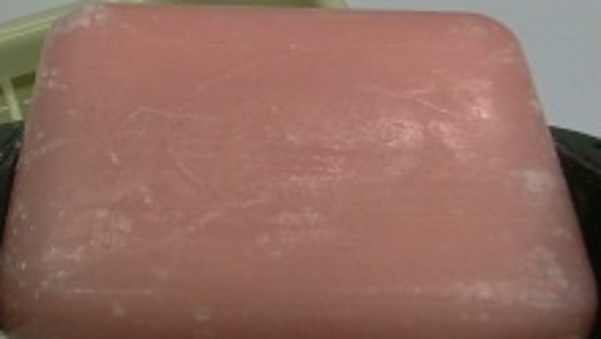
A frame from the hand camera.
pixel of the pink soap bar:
(296,184)
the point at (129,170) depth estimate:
7.4 centimetres
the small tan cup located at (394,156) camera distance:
not in frame
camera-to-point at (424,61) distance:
8.8 centimetres
